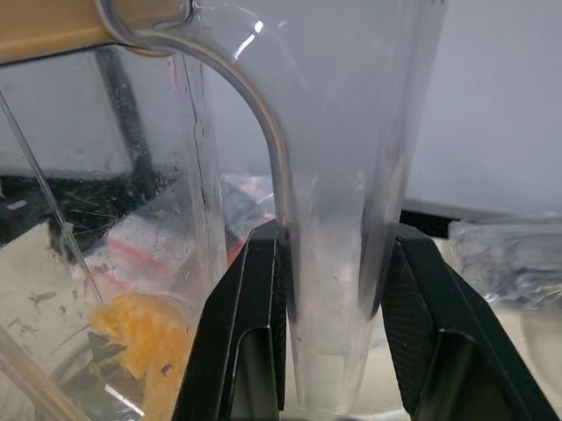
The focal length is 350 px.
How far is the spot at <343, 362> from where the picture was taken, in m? 0.097 m.
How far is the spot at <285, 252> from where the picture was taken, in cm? 7.9 cm.
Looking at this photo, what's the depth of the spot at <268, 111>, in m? 0.071 m.
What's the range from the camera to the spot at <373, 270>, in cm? 7.7 cm.
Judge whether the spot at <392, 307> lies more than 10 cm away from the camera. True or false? False.
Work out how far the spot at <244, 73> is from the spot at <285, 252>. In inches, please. 1.5 in.
